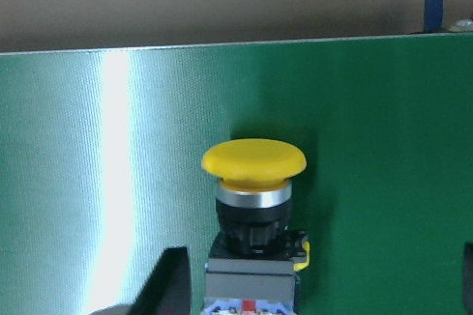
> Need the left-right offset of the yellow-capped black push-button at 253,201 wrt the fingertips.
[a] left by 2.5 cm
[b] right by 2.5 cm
a
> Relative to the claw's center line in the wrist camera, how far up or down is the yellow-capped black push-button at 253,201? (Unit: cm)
up by 1.7 cm
